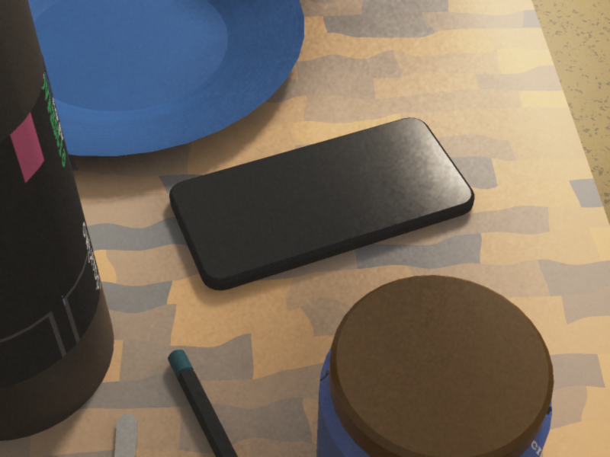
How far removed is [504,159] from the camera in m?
0.499

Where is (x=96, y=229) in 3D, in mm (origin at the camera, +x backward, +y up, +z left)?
(-466, -1, 102)

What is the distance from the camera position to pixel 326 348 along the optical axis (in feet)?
1.389

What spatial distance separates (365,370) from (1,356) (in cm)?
13.7

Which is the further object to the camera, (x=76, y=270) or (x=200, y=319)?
(x=200, y=319)

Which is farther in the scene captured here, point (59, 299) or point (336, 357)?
point (59, 299)

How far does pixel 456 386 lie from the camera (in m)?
0.303

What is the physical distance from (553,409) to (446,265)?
0.281 ft

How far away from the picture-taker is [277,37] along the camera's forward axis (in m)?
0.541

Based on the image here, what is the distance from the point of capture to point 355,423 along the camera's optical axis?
0.296m

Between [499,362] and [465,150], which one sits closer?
[499,362]

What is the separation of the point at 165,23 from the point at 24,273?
0.895 feet

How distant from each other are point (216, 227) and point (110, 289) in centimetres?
5.8

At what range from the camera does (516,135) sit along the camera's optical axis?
0.510m

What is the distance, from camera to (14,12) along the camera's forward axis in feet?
0.897

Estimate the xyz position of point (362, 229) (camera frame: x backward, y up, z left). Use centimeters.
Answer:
(-45.7, -0.1, -2.8)

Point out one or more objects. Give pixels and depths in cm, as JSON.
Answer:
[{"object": "phone", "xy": [317, 202], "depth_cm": 46.8}]

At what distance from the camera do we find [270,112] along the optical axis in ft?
1.707
